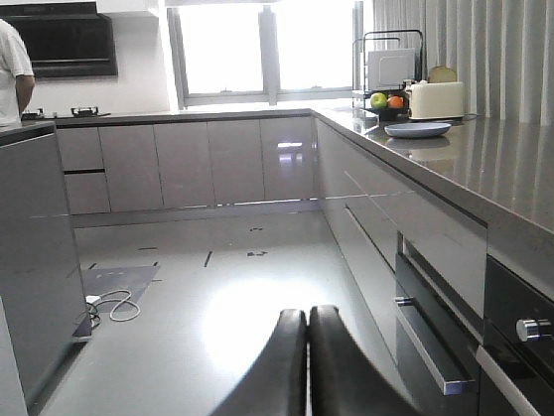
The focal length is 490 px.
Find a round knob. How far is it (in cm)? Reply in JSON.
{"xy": [530, 330], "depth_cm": 68.3}
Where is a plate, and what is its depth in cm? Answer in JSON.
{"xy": [411, 129], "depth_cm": 159.2}
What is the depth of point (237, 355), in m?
1.906
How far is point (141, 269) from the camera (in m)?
2.910
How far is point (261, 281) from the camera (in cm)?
264.1
